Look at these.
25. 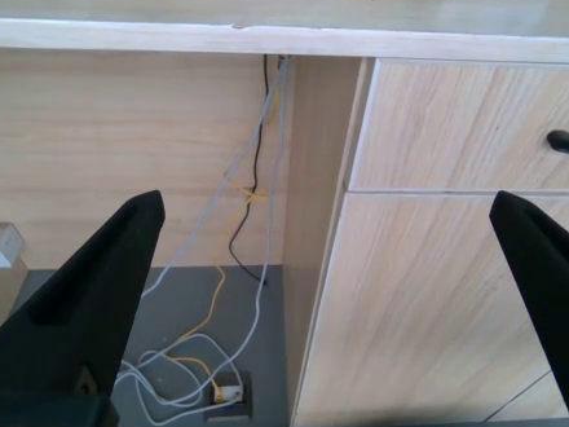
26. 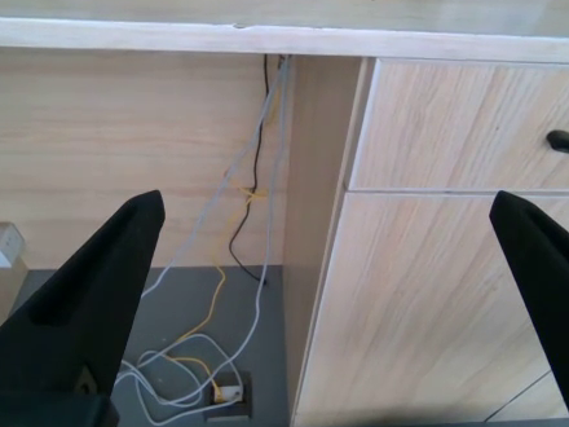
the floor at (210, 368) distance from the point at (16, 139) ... 0.671 metres
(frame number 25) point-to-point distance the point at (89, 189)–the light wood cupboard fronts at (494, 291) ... 0.878 metres
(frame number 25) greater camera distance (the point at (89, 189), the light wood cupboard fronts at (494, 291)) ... The point at (89, 189)
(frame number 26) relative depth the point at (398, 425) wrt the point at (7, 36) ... 0.616 metres
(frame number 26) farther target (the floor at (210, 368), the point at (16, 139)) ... The floor at (210, 368)
